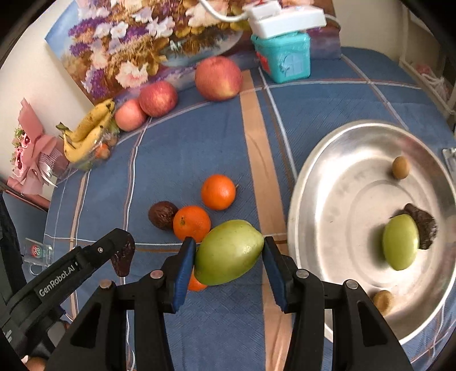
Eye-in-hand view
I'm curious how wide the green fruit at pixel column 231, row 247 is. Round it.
3 cm
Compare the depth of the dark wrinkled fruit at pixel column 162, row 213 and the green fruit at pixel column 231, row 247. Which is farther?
the dark wrinkled fruit
